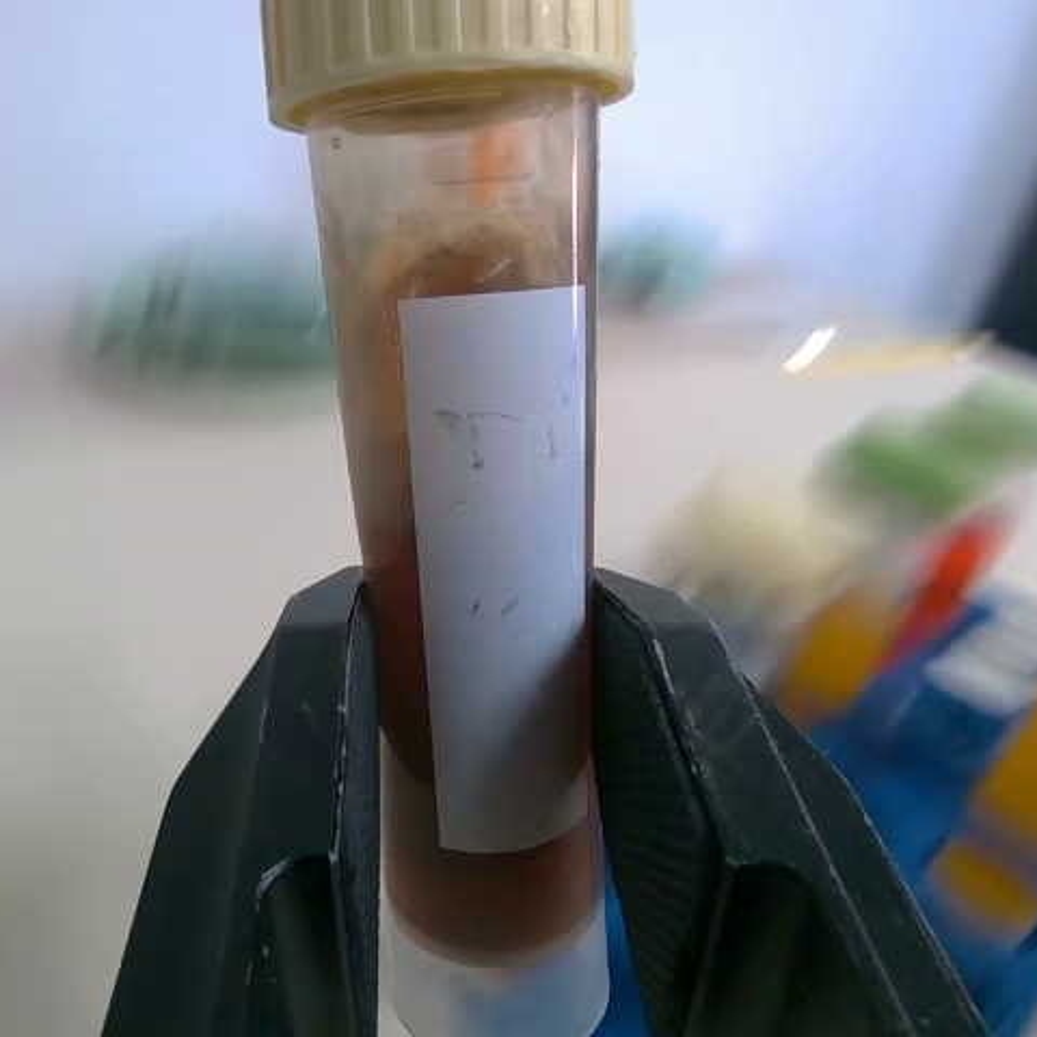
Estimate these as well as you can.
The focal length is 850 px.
**Give the depth of the white label relative to the camera.**
about 8 centimeters

**Distance, the white label to the cream cap?**
about 4 centimeters

